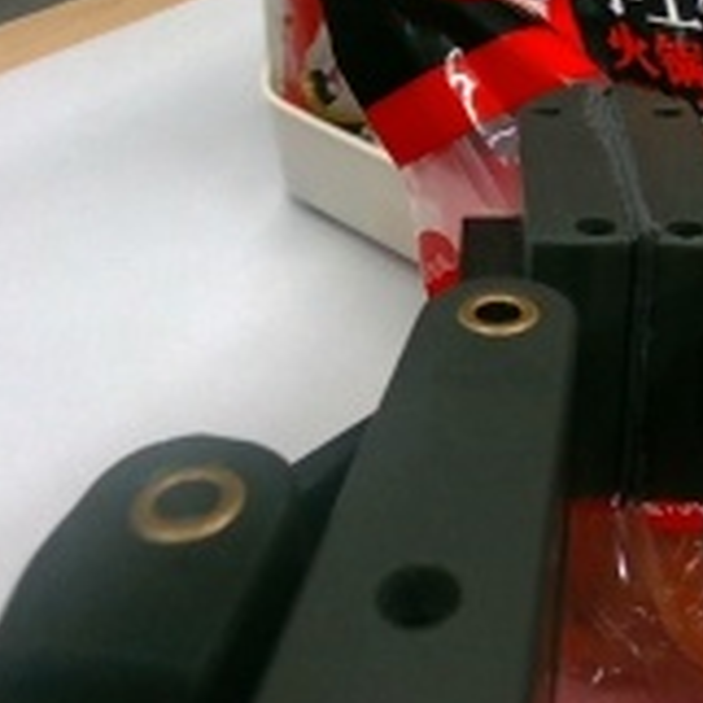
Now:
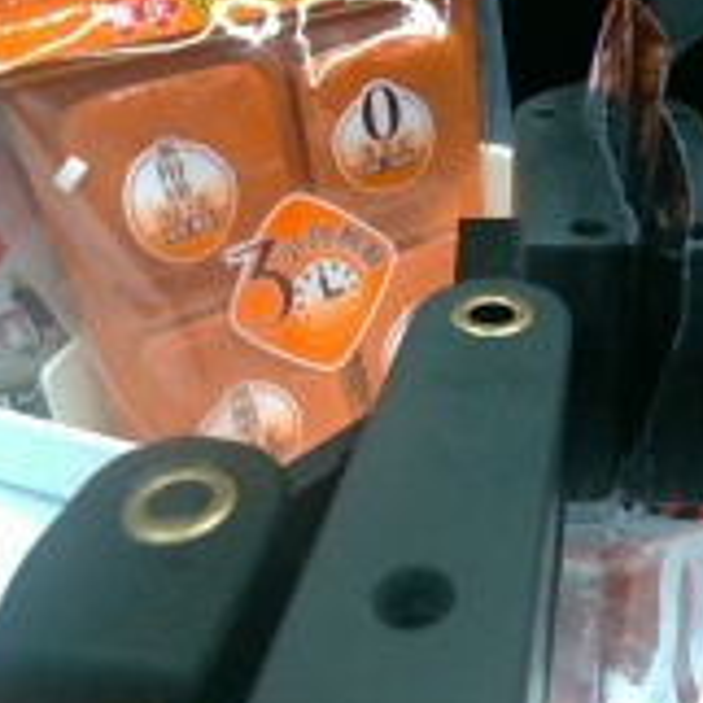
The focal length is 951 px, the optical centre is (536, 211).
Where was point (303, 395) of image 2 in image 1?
hidden
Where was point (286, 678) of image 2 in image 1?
on the gripper
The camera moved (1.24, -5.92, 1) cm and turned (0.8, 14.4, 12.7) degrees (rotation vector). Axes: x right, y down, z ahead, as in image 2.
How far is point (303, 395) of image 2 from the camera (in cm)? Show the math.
Same point in image 1: hidden, so can't triangulate
Estimated depth ≈ 31.1 cm
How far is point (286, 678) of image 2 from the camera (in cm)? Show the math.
Same point in image 1: it moves with the camera, so can't triangulate
Estimated depth ≈ 4.6 cm
